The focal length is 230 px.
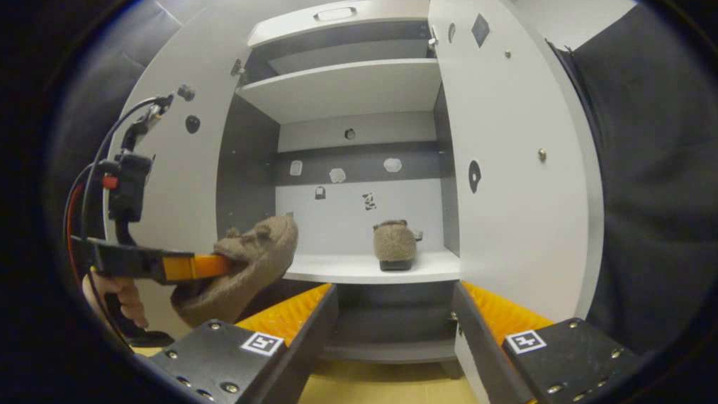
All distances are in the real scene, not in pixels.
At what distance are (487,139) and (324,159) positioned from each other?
1.748 ft

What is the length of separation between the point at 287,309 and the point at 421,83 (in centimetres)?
55.8

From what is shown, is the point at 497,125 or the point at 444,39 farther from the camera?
the point at 444,39

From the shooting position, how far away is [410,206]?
609 millimetres

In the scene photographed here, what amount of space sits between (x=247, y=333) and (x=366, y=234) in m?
0.564

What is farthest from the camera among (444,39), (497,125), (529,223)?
(444,39)

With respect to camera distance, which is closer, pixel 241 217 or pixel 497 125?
pixel 497 125

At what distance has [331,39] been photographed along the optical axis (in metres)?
0.466

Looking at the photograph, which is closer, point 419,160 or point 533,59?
point 533,59

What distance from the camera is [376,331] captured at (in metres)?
0.451

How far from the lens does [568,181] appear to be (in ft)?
0.276

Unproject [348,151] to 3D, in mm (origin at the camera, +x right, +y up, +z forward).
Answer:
(-34, 168, 655)

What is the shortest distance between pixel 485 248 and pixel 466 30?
0.987ft

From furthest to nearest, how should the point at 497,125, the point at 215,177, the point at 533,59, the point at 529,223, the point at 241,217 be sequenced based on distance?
the point at 241,217
the point at 215,177
the point at 497,125
the point at 529,223
the point at 533,59

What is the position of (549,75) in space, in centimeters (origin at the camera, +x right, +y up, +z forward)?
(11.0, 8.7, 7.8)

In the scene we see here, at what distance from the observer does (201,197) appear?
37.2 cm

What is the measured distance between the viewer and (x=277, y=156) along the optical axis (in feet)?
2.284

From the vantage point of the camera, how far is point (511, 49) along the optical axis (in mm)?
108

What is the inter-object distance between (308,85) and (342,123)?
0.677 feet

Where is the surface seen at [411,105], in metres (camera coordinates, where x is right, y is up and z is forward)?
(0.142, 0.314, 0.582)

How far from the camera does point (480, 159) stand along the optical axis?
22.0cm

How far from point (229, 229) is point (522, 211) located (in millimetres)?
533

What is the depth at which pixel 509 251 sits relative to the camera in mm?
158
